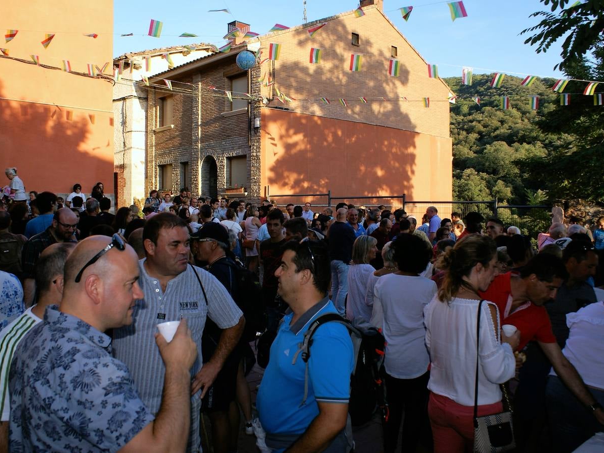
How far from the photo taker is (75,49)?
16492 mm

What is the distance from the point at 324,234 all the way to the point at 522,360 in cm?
734

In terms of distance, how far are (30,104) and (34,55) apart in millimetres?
1734

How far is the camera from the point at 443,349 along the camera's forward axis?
9.76ft

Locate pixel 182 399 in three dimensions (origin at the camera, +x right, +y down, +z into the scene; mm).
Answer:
(-418, 607, 1713)

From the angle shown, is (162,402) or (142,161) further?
(142,161)

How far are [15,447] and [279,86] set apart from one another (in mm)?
18655

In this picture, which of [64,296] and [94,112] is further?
[94,112]

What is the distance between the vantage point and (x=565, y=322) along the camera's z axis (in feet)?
13.6

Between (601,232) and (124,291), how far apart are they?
381 inches

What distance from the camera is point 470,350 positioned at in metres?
2.81

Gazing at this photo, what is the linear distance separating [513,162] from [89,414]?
18693mm

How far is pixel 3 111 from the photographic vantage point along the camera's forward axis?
50.9ft

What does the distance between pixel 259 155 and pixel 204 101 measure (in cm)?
468

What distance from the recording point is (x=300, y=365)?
7.52 ft

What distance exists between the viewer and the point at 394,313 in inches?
153

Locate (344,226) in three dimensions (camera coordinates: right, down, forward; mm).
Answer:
(685, 4, 7990)

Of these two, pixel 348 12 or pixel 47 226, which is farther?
pixel 348 12

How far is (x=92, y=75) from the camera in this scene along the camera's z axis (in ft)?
55.0

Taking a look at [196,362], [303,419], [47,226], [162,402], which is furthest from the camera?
[47,226]

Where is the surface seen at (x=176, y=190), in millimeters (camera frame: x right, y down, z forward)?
(-6067, -1771, 23655)

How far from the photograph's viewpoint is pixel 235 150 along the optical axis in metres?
20.3

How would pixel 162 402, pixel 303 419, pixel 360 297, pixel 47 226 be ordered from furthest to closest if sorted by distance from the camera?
pixel 47 226 > pixel 360 297 > pixel 303 419 > pixel 162 402
